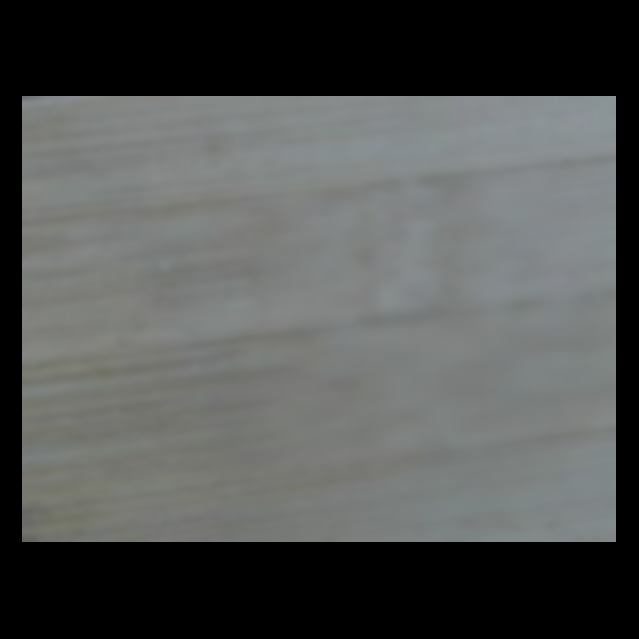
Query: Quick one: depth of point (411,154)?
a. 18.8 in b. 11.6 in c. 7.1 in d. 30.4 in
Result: c
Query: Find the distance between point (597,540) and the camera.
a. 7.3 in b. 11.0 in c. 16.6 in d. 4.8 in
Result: a
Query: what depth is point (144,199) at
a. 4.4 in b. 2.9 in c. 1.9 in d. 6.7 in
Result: d
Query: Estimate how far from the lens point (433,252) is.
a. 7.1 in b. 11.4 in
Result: a
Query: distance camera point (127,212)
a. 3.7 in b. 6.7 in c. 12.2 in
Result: b
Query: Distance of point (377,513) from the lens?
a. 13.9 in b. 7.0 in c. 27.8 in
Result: b
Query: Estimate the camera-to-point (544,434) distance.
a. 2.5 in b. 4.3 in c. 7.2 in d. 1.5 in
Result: c
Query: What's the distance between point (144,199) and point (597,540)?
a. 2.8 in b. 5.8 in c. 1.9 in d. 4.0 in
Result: d
